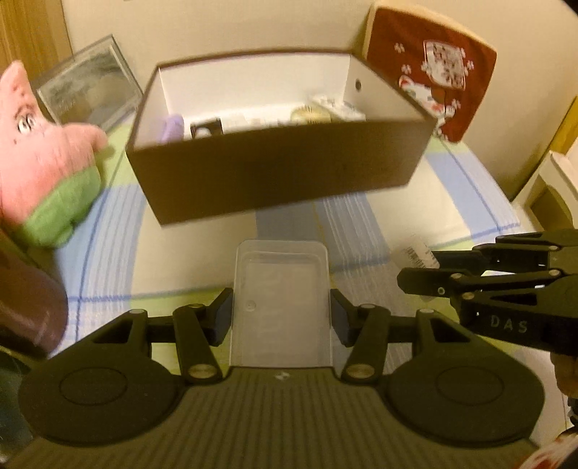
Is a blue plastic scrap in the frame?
Nope.
Point to an open brown cardboard box, then give the depth in cm. (Use "None" if it's out of view.)
x=282, y=179, 29.2 cm
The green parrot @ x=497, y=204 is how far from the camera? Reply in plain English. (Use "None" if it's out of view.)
None
